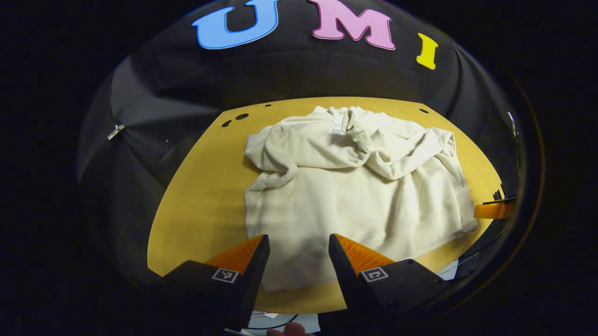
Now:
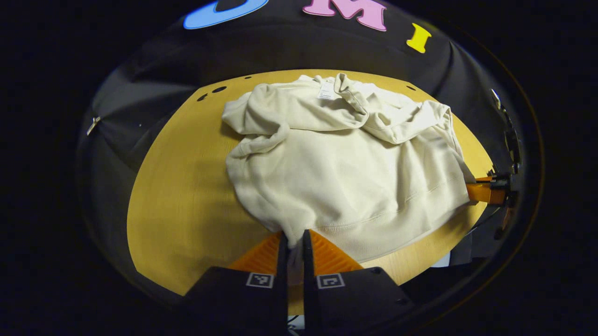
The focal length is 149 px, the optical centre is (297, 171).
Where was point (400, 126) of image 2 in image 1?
[399, 162]
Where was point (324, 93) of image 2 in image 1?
[336, 127]
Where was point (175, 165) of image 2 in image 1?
[202, 188]
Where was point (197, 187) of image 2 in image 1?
[222, 209]
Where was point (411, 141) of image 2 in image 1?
[411, 173]
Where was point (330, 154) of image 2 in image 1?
[332, 191]
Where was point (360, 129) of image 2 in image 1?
[362, 166]
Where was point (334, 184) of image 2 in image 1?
[330, 217]
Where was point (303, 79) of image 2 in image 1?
[318, 111]
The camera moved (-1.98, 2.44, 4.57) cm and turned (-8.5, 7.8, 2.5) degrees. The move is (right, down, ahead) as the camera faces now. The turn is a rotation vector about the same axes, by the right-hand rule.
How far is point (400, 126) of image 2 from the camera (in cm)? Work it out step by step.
In image 1: (399, 162)
Lens distortion: too large to triangulate
Estimated depth ~ 19.7 cm
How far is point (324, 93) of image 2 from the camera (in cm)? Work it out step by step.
In image 1: (336, 127)
Lens distortion: too large to triangulate
Estimated depth ~ 30.1 cm
